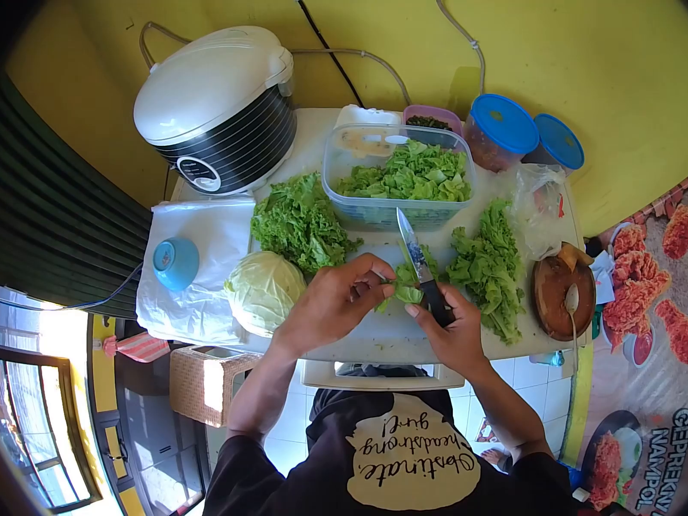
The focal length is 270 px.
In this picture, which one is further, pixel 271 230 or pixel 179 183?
pixel 179 183

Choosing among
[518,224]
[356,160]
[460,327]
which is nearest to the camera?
[460,327]

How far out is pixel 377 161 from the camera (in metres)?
0.448

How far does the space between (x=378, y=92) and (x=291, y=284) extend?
0.499 meters

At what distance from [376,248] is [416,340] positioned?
6.32 inches

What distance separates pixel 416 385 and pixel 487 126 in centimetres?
47.4

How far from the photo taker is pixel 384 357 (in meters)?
0.388

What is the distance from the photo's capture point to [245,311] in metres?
0.333

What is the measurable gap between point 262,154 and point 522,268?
485mm

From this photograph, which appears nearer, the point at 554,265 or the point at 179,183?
the point at 554,265

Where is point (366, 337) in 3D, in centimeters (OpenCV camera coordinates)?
(3.3, 12.2, 39.5)

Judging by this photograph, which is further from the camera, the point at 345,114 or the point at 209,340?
the point at 345,114

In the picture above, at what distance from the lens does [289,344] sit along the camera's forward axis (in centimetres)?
26.3

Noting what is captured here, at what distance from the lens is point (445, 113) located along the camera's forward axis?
0.438 m

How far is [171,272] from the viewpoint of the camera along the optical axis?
405 mm

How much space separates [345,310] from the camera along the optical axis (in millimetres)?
269

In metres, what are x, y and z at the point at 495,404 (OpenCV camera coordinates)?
(0.211, 0.212, 0.289)

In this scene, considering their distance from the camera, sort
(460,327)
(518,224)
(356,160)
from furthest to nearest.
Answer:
1. (356,160)
2. (518,224)
3. (460,327)

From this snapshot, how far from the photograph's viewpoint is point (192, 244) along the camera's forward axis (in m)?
0.435

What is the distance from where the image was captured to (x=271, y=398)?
0.300 metres

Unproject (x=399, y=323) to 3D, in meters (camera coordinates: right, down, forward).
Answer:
(0.085, 0.102, 0.395)

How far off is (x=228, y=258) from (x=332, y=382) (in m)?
0.273

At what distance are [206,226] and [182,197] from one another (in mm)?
120
